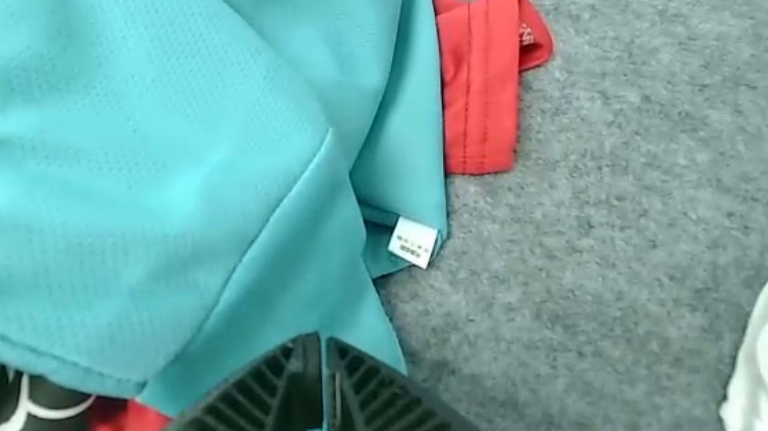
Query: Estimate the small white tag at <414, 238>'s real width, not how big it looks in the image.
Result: 1.3 centimeters
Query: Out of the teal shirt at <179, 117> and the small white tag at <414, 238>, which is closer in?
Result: the teal shirt
